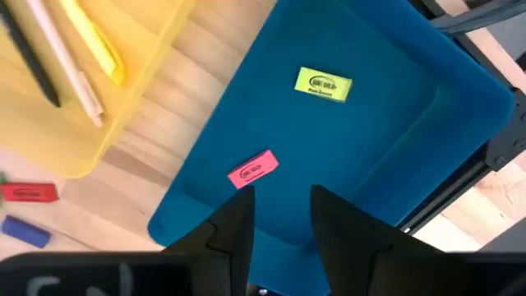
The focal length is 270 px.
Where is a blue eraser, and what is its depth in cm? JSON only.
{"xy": [23, 231], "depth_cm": 30.1}
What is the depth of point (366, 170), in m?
0.28
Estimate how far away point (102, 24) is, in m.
0.22
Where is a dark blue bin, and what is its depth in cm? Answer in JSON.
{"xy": [394, 164], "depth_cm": 27.0}
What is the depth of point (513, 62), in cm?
23.9
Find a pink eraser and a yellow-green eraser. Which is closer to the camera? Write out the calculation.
Pink eraser: pixel (253, 169), depth ≈ 27.4 cm
Yellow-green eraser: pixel (322, 84), depth ≈ 24.1 cm
Compare the depths: 24.1 < 27.4
Closer to the camera: yellow-green eraser
